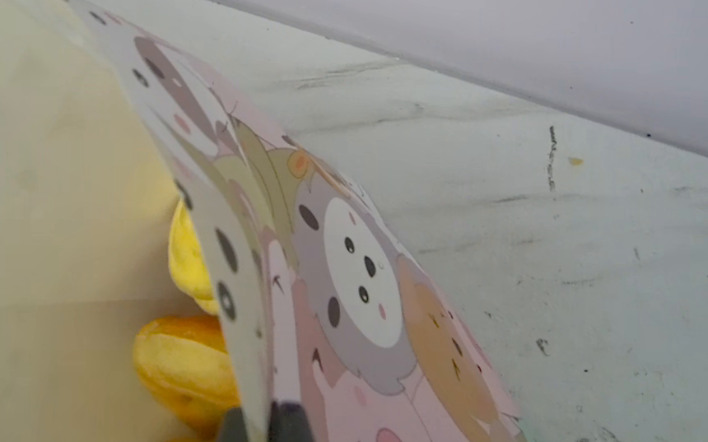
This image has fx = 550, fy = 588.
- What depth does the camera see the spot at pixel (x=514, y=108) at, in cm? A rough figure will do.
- roughly 53 cm
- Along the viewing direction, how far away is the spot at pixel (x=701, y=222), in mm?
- roughly 508 mm
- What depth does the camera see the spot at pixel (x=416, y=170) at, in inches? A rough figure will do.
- roughly 19 in
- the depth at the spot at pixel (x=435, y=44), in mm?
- roughly 544 mm
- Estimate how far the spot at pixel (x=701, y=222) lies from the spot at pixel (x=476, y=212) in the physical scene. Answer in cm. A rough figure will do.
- roughly 19 cm
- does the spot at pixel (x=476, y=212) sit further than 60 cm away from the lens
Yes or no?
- no
